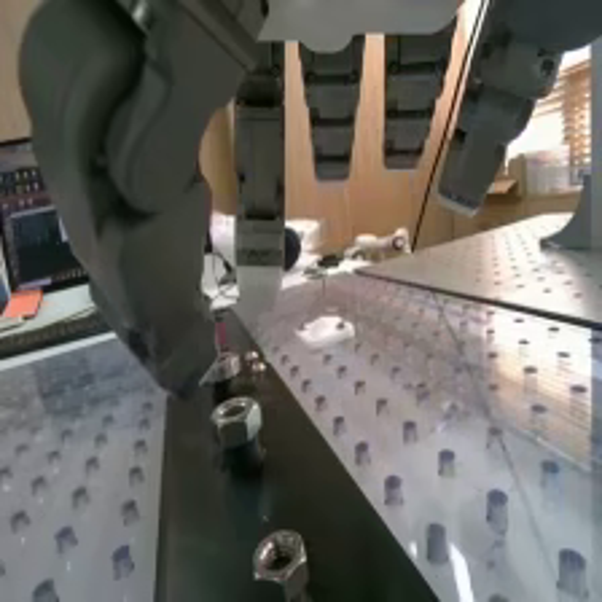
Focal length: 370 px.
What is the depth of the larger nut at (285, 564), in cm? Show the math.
True size: about 1.3 cm
Endpoints: (253, 564), (307, 564)
Apparent size = 307 - 253 = 54 px
Distance from the camera = focal length * true size / apparent size = 370 * 1.3 / 54 = 8.9 cm
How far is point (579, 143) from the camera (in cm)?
244.7
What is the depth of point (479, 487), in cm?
12.9
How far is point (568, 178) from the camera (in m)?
2.465
